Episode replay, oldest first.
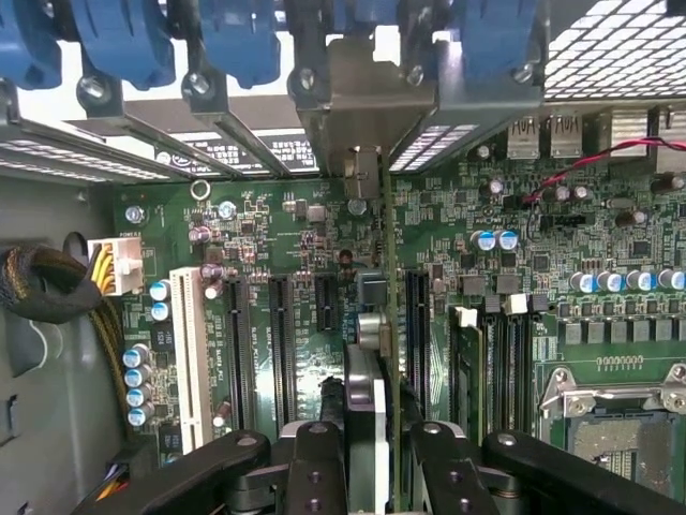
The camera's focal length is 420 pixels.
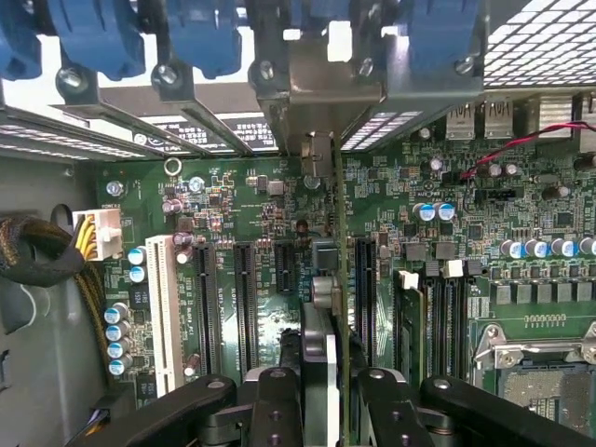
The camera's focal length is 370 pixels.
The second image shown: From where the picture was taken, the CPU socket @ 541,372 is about 192 millimetres away.
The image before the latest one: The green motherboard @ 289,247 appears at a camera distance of 191 millimetres.
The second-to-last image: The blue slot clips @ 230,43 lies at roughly 68 millimetres from the camera.
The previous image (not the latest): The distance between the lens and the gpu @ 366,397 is 118 millimetres.
